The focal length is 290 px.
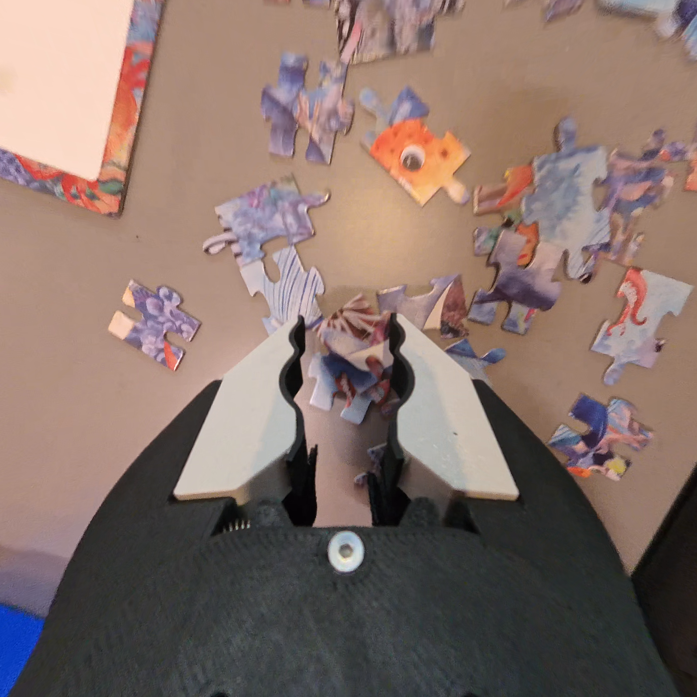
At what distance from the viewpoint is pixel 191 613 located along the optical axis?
1.67 inches

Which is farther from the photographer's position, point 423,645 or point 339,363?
point 339,363

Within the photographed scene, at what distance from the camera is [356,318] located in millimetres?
166

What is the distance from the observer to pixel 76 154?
0.529ft

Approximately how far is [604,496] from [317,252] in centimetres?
21.9

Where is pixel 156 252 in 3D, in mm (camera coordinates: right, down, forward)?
(-110, -55, 168)

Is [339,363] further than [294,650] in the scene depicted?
Yes

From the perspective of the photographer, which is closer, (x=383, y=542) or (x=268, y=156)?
(x=383, y=542)

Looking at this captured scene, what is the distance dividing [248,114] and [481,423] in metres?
0.184

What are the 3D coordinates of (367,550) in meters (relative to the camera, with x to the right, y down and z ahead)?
(0.003, 0.034, 0.049)

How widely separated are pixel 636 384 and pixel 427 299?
0.125 m

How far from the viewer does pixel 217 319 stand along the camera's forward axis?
172 mm

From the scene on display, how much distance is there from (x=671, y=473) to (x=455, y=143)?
22.0cm

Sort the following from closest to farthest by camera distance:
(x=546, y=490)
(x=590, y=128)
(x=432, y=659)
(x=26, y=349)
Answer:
(x=432, y=659), (x=546, y=490), (x=590, y=128), (x=26, y=349)

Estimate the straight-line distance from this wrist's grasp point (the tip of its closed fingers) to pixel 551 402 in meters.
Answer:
0.126

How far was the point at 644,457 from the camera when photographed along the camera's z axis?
16.7cm

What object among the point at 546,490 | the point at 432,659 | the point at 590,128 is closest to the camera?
the point at 432,659

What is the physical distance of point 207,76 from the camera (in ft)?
0.498

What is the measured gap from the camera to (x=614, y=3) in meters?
0.136

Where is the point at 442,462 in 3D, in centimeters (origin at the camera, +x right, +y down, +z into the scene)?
(2.2, 2.6, 6.8)

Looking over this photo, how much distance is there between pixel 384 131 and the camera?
0.151 m

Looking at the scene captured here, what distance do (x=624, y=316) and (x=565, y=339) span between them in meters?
0.031

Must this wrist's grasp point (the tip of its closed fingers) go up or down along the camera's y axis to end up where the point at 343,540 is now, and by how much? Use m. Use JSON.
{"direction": "down", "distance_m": 0.049}

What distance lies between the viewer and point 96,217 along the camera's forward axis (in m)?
0.167

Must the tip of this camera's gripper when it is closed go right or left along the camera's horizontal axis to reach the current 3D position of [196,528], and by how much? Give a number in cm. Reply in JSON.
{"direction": "left", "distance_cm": 2.9}

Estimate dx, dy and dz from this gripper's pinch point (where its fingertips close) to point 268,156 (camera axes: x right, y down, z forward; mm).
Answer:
(-43, -87, 5)

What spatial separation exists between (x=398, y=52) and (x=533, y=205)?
0.102m
